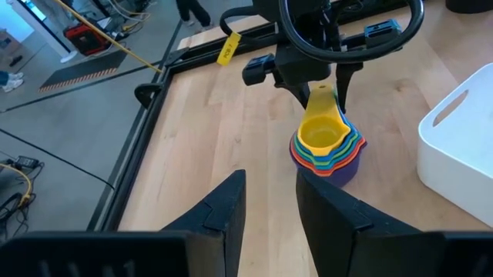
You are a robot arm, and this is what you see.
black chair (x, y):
black chair not found
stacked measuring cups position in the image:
[327, 146]
